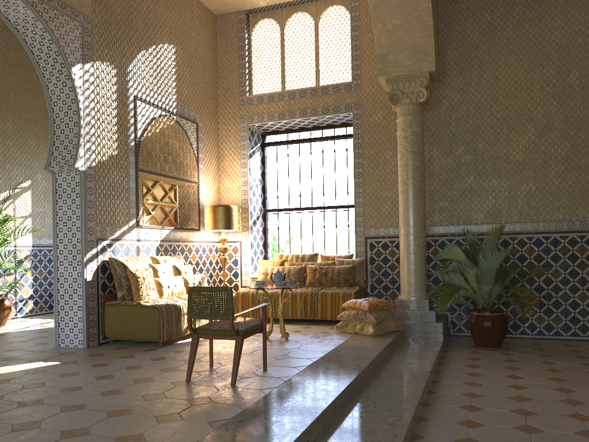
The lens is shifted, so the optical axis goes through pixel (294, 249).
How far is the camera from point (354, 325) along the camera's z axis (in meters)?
9.93

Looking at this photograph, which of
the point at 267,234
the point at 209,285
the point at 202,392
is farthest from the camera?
the point at 267,234

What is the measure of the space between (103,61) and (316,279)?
6289mm

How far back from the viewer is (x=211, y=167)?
13218 mm

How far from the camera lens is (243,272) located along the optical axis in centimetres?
1336

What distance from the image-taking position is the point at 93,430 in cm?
473

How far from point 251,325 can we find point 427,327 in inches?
199

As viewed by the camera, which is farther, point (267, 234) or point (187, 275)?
point (267, 234)

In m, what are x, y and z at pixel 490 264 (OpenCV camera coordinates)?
(3.78, 0.29, 9.81)

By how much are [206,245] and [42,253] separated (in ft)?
16.7

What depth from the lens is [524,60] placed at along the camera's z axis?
11.0 meters

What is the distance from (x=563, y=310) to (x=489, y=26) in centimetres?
641

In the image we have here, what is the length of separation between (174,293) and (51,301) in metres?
6.49

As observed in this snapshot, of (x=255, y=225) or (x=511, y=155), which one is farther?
(x=255, y=225)

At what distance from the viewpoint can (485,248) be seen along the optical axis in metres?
10.1

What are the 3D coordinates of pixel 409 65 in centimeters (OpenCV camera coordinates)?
(243, -389, 1079)

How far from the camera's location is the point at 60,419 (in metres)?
5.05

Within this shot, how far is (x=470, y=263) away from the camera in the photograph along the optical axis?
9.86 metres

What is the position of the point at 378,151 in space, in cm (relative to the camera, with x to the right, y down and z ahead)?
(200, -233, 1214)

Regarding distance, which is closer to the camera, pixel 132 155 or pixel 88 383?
pixel 88 383

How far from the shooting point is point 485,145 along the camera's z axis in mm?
11325

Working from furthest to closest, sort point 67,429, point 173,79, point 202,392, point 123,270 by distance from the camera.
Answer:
point 173,79 > point 123,270 > point 202,392 > point 67,429

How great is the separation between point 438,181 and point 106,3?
7.77 m
